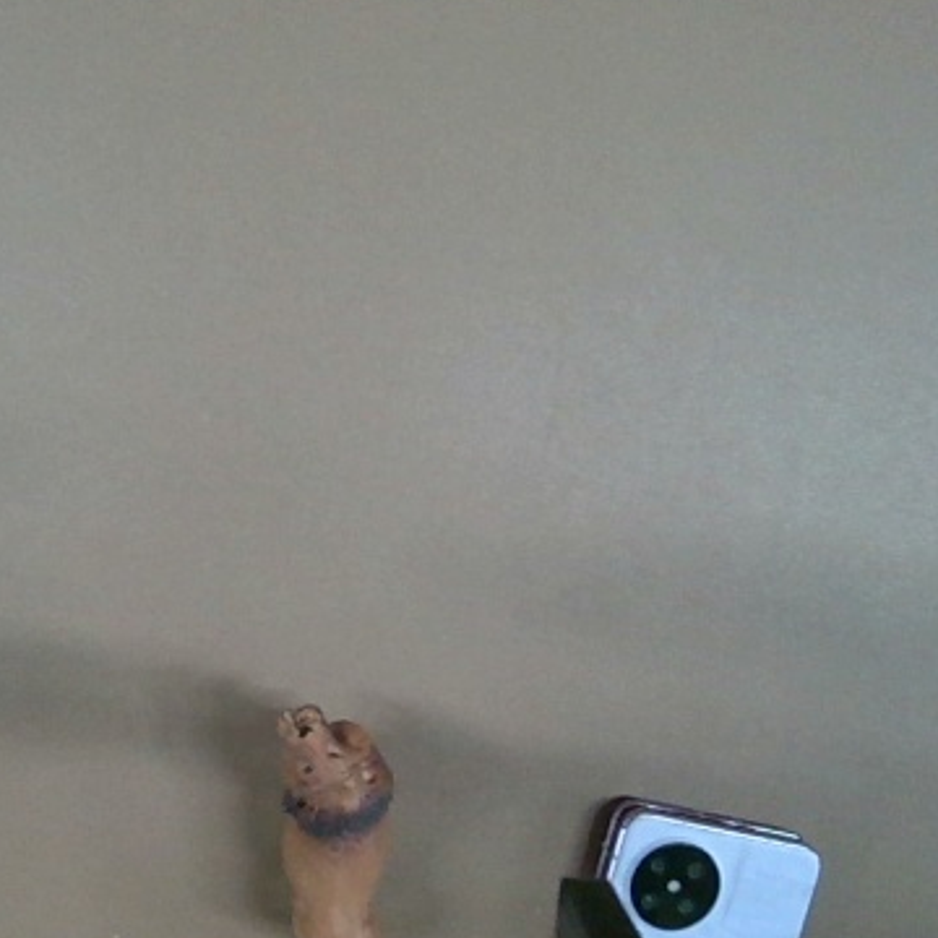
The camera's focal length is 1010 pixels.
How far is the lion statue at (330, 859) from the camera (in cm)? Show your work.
True size: about 3.0 cm
Endpoints: (282, 861), (383, 858)
Apparent size = sqrt((383 - 282)^2 + (861 - 858)^2) = 101 px
Distance = focal length * true size / apparent size = 1010 * 3.0 / 101 = 30.0 cm
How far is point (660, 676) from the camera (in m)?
0.35
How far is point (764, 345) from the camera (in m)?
0.34
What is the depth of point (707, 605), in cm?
34.7
